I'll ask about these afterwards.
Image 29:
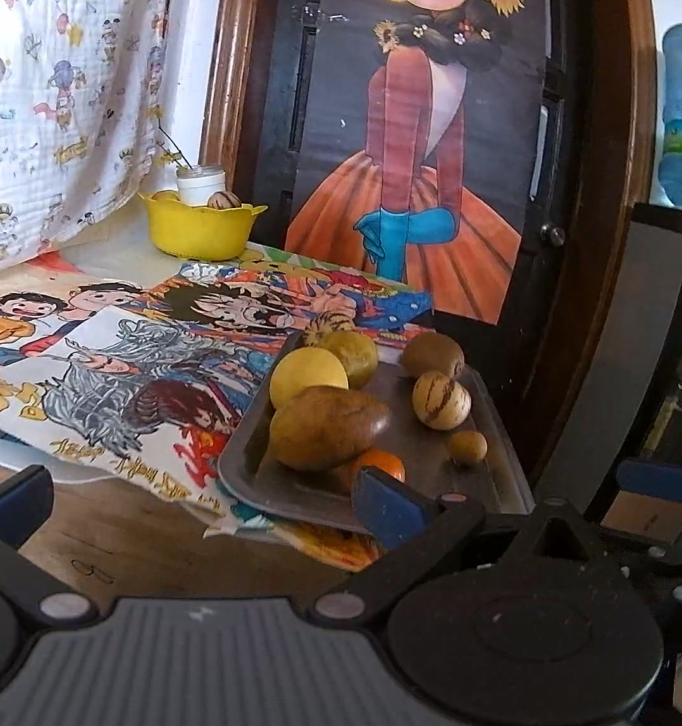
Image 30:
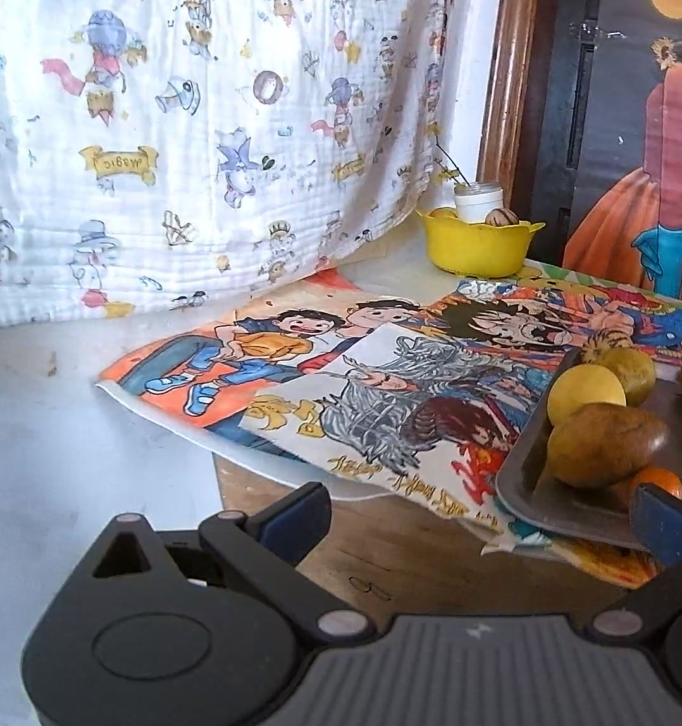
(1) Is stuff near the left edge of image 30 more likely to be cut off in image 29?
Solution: yes
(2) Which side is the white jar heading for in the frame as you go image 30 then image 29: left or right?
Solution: left
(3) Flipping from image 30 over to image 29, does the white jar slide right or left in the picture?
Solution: left
